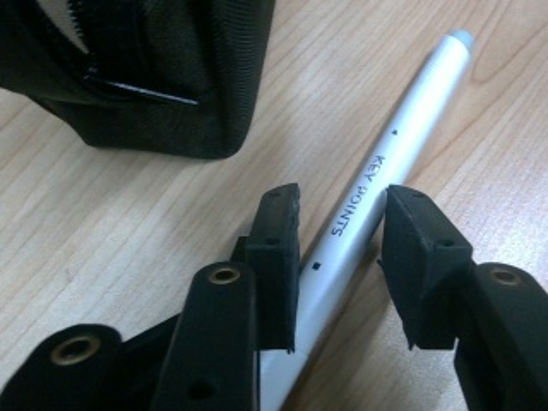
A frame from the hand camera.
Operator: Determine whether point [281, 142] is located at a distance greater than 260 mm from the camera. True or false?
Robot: false
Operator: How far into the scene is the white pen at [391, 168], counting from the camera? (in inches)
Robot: 3.8 in
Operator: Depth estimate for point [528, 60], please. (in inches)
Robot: 5.2 in
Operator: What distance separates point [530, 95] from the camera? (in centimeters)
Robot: 12.6 cm
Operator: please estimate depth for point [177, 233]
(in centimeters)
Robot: 11.6 cm
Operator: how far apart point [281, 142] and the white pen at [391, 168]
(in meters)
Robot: 0.042 m
